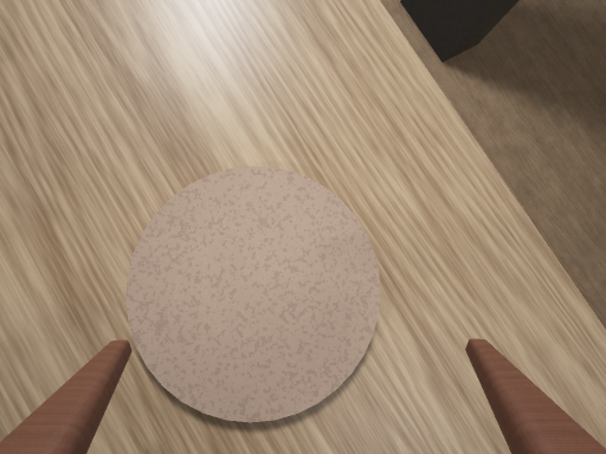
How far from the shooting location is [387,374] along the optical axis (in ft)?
0.473

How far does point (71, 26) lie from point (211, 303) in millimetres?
129

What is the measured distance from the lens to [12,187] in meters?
0.133

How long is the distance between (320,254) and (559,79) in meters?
1.719

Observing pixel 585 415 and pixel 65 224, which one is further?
pixel 585 415

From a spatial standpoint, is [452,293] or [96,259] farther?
[452,293]

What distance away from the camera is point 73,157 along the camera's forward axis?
0.457 feet

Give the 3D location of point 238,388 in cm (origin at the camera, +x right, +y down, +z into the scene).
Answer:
(-2.3, 5.8, 12.9)

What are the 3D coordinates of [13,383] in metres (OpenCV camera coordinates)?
(-0.097, 0.053, 0.121)

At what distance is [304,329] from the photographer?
138mm

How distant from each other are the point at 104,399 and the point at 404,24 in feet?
5.039

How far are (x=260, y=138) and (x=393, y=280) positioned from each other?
83mm

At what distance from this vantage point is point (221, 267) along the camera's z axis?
137 millimetres

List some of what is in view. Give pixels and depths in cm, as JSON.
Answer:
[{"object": "coaster", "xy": [252, 293], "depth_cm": 13.7}]

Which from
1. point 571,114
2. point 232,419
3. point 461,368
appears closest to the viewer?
point 232,419

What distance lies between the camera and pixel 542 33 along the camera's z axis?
144.7 centimetres

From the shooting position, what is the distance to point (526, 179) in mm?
1289

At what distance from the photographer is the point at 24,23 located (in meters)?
0.146
